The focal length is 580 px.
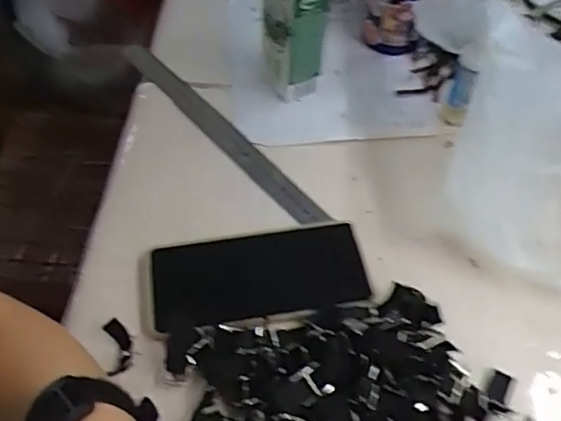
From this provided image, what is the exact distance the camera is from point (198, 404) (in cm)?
37.8

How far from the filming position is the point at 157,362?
15.64 inches

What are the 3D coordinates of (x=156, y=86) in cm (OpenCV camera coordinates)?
(-12.2, -12.2, 56.9)

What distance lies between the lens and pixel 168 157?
587 millimetres

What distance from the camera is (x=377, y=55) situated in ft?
2.019

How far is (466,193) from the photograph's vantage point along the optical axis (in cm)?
46.0

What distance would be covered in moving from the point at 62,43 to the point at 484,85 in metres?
0.827

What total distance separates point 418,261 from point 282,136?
0.174 metres

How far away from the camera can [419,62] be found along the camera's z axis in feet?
2.002

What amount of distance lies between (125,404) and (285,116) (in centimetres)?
32.1

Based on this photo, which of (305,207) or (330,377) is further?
(305,207)

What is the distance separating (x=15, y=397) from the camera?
0.344 m

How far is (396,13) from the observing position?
573mm

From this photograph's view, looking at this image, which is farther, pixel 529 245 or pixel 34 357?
pixel 529 245

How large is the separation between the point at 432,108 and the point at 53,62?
29.57 inches

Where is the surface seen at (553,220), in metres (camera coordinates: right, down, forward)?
(0.201, 0.007, 0.428)

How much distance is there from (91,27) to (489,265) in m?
0.925

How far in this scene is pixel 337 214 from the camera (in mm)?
478

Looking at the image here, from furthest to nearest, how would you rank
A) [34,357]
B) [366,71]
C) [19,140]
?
[19,140], [366,71], [34,357]

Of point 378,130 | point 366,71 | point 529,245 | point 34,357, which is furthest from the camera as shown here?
point 366,71

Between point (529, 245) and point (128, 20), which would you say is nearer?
point (529, 245)

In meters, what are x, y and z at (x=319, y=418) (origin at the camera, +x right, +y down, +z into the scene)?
(0.024, 0.127, 0.353)

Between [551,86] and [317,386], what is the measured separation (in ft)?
0.893
